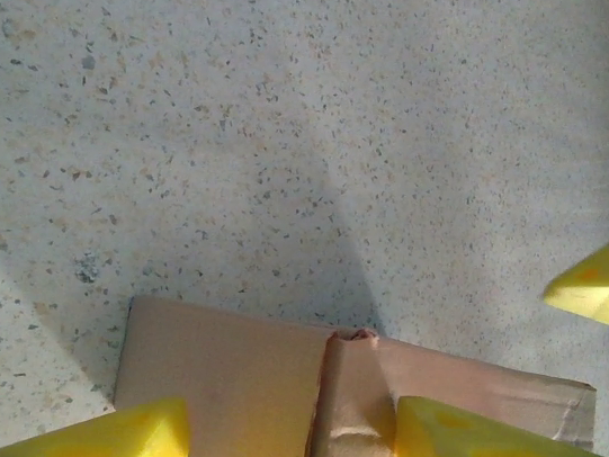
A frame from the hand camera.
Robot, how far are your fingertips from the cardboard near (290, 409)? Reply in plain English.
I'd put it at 0.6 cm.
